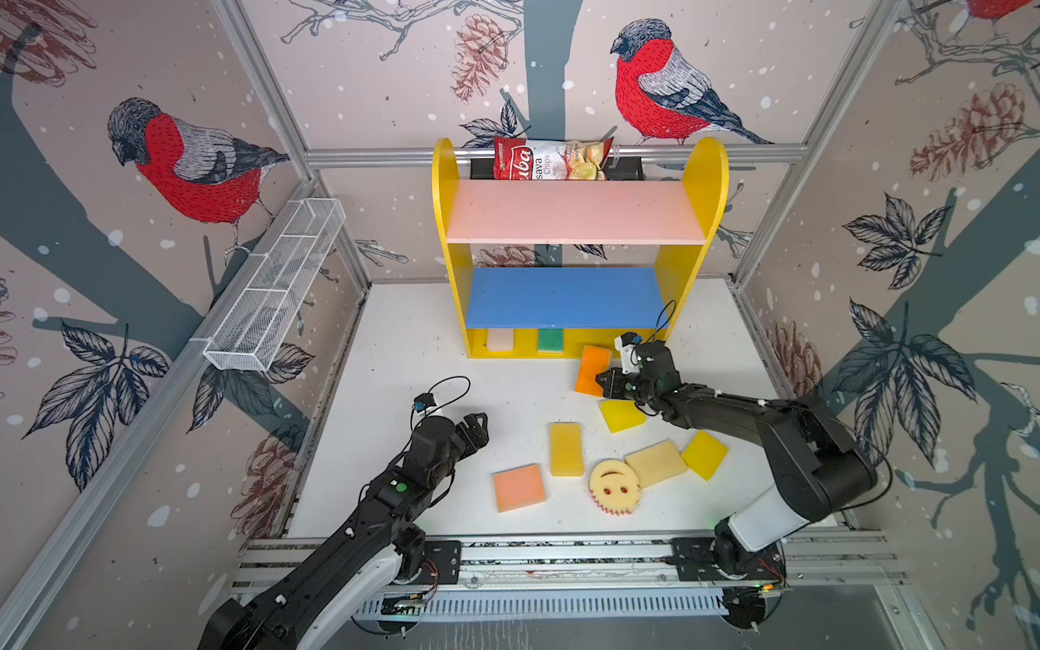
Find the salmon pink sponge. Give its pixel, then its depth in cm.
(521, 485), 83.5 cm
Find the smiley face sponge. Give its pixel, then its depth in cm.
(614, 486), 81.4 cm
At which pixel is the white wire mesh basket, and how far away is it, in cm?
(248, 336), 70.7 cm
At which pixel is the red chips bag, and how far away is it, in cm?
(514, 157), 87.8 cm
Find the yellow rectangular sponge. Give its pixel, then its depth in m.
(566, 440), 0.905 m
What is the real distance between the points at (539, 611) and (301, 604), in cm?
42.7
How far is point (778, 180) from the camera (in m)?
1.019
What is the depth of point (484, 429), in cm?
79.2
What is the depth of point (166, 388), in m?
0.583
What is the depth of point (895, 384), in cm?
73.8
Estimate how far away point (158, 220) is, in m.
0.603
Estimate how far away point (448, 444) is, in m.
0.654
